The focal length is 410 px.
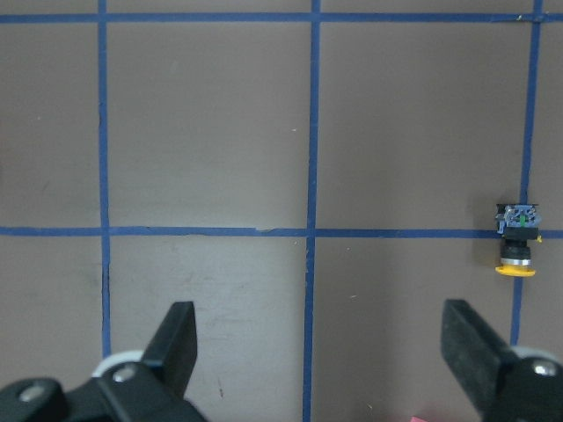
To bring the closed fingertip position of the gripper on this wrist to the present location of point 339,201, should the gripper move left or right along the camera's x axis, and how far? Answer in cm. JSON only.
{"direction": "right", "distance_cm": 4.6}

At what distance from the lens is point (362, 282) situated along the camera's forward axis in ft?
1.547

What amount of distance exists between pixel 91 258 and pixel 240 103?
247mm

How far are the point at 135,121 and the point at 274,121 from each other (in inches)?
6.13

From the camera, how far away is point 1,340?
1.592 ft

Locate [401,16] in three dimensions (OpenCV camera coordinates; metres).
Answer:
(0.122, -0.210, 0.445)

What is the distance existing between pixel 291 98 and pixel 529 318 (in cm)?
37.0

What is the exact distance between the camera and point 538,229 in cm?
46.4

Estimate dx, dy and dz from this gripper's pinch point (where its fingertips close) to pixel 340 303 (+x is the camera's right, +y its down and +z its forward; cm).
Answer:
(4.9, 7.0, 31.5)

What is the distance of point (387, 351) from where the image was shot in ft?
1.568

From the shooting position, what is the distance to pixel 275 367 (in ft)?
1.581

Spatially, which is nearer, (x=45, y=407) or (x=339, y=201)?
(x=45, y=407)

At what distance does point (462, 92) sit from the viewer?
451 millimetres

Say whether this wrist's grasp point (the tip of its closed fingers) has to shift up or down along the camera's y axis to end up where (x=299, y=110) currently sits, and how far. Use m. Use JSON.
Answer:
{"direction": "up", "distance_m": 0.148}

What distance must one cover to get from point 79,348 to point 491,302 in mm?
483

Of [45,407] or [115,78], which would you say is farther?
[115,78]

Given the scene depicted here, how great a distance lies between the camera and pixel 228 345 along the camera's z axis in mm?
481

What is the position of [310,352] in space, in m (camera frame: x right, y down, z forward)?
(0.025, 0.168, 0.480)

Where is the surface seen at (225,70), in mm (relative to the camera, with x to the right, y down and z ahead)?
(-70, -153, 454)

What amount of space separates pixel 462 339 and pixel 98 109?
0.454 metres

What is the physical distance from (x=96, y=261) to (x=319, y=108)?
0.310 meters

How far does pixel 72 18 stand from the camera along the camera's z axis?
45.1 cm

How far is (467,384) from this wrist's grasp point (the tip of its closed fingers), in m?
0.057

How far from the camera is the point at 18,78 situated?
0.459 metres
